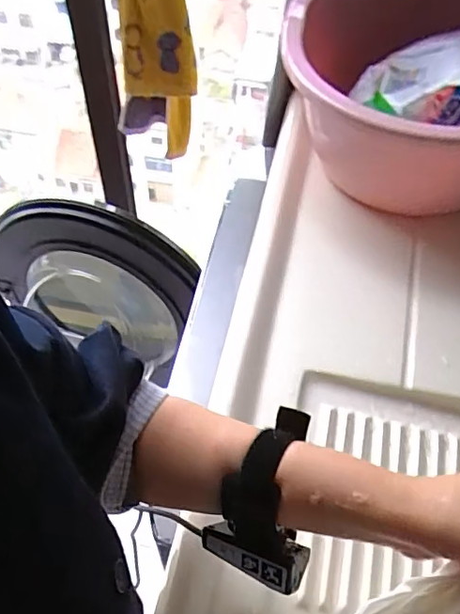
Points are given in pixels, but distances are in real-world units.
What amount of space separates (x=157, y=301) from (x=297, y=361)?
0.492m

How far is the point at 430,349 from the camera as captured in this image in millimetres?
618

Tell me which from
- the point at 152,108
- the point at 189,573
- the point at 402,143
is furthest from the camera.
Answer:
the point at 152,108

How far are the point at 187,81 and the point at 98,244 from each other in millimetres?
287

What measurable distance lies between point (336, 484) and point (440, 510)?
0.057 meters

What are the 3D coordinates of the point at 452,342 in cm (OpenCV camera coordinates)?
(24.7, 4.8, 61.6)

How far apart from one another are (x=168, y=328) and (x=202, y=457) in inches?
27.10

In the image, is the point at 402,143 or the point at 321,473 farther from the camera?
the point at 402,143

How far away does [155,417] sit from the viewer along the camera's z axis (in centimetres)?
33.7

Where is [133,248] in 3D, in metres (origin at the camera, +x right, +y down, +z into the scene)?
(-0.168, -0.086, 0.968)

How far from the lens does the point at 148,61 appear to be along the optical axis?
2.927 feet

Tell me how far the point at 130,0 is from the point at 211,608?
0.779 meters

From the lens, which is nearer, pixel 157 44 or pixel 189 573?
pixel 189 573

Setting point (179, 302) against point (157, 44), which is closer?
point (157, 44)

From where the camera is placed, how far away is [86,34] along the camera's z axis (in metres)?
1.051

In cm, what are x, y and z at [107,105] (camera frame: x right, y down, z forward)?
(-24.6, -37.1, 117.9)

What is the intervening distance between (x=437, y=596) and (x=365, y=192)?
47.9 cm

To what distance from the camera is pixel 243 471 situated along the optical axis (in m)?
0.315

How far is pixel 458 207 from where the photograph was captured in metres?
0.667

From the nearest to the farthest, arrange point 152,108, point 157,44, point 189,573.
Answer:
point 189,573 → point 157,44 → point 152,108

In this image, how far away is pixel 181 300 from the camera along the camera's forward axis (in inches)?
38.76

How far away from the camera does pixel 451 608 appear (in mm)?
292

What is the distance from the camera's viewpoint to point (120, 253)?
0.978 metres
